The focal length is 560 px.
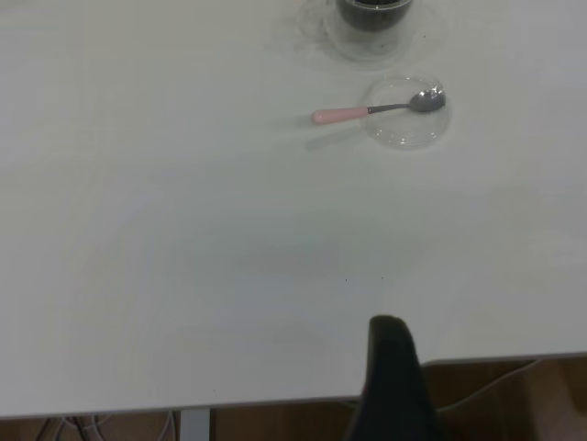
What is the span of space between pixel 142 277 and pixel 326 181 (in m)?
0.189

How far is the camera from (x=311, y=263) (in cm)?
49.8

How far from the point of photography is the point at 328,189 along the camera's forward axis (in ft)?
1.734

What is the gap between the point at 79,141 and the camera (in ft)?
1.813

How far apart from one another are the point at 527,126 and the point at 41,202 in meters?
0.470

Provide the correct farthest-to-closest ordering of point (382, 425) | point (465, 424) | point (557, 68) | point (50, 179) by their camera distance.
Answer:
1. point (465, 424)
2. point (557, 68)
3. point (50, 179)
4. point (382, 425)

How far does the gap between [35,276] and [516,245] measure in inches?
16.73

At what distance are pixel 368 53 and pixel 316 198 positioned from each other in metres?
0.180

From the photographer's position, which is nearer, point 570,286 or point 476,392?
point 570,286

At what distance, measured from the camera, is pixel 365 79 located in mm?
582

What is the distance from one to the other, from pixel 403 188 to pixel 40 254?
333 millimetres

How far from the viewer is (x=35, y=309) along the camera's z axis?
483mm

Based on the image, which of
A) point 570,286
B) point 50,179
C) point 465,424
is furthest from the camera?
point 465,424

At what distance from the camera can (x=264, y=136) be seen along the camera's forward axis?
554mm

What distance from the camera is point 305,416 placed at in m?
1.153

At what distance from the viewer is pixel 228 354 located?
0.466m

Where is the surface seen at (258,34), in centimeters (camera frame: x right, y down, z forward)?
(-4.5, -20.8, 60.9)

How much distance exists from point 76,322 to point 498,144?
418 mm

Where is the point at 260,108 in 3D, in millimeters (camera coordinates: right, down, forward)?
(-39, -120, 568)

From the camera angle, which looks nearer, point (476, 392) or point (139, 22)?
point (139, 22)

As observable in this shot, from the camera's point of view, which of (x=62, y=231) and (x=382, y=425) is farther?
(x=62, y=231)

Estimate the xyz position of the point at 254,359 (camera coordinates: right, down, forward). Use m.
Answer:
(-0.037, 0.109, 0.463)

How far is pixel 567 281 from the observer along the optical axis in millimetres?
489
